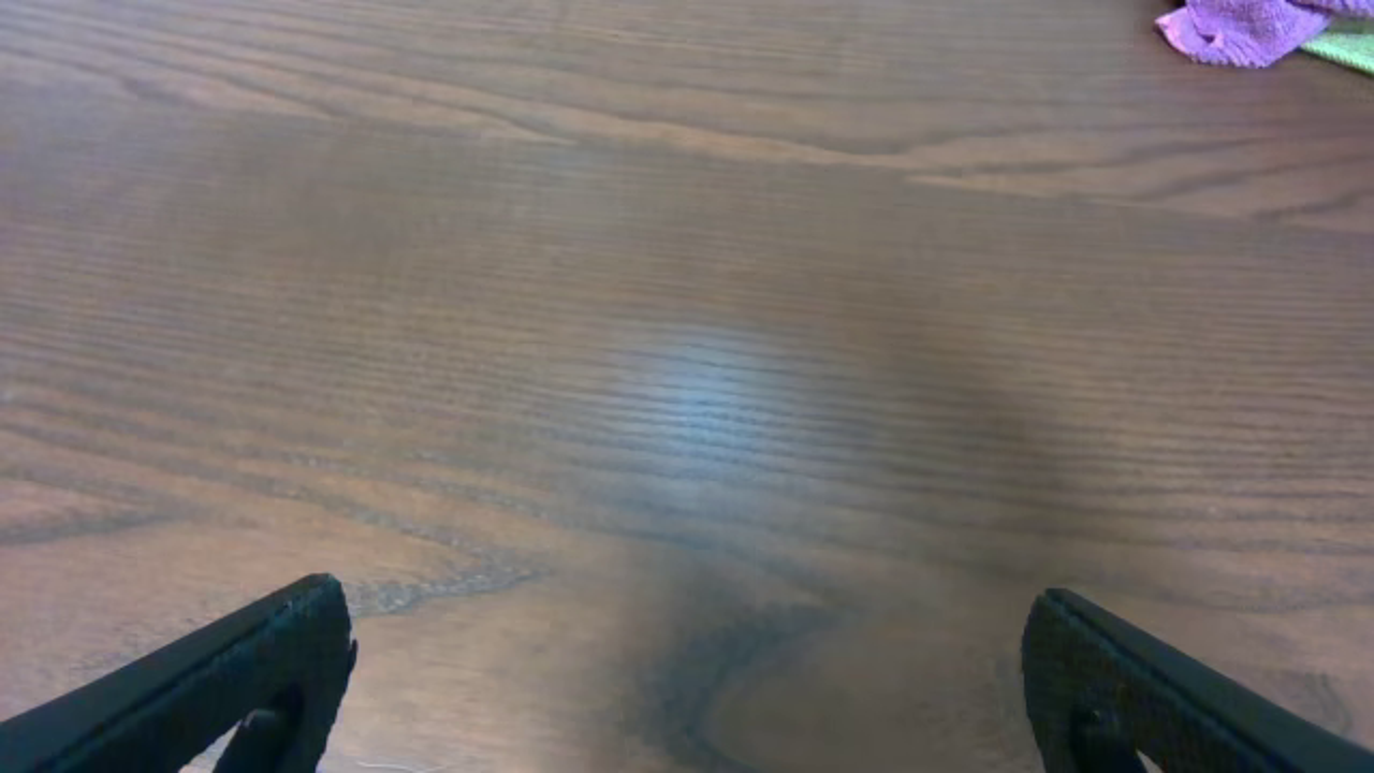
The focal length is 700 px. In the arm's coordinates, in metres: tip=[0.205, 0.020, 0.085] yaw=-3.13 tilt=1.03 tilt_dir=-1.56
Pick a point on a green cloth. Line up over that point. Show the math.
Green cloth: at (1342, 44)
Where the gripper would land: (678, 736)
Gap right in the image: about 0.312 m
Gap up in the image: about 0.298 m
Image right, in the arm's axes = (cos(yaw), sin(yaw)) = (cos(-3.13), sin(-3.13)) = (-1.000, -0.012)
Image up, in the arm's axes = (-sin(yaw), cos(yaw)) = (0.012, -1.000)
Move = gap right * image right + gap up * image up = 0.312 * (-1.000, -0.012) + 0.298 * (0.012, -1.000) = (-0.308, -0.302) m
Target = tip + move = (0.205, 0.020) + (-0.308, -0.302) = (-0.103, -0.282) m
Distance to move = sqrt((-0.308)^2 + (-0.302)^2) = 0.431 m
Lined up already (within 0.02 m)? 0.431 >= 0.02, so no
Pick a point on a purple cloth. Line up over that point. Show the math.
Purple cloth: at (1241, 33)
Where the gripper would land: (678, 736)
Gap right in the image: about 0.263 m
Gap up in the image: about 0.300 m
Image right, in the arm's axes = (cos(yaw), sin(yaw)) = (cos(-3.13), sin(-3.13)) = (-1.000, -0.012)
Image up, in the arm's axes = (-sin(yaw), cos(yaw)) = (0.012, -1.000)
Move = gap right * image right + gap up * image up = 0.263 * (-1.000, -0.012) + 0.300 * (0.012, -1.000) = (-0.259, -0.303) m
Target = tip + move = (0.205, 0.020) + (-0.259, -0.303) = (-0.054, -0.283) m
Distance to move = sqrt((-0.259)^2 + (-0.303)^2) = 0.399 m
Lined up already (within 0.02 m)? 0.399 >= 0.02, so no
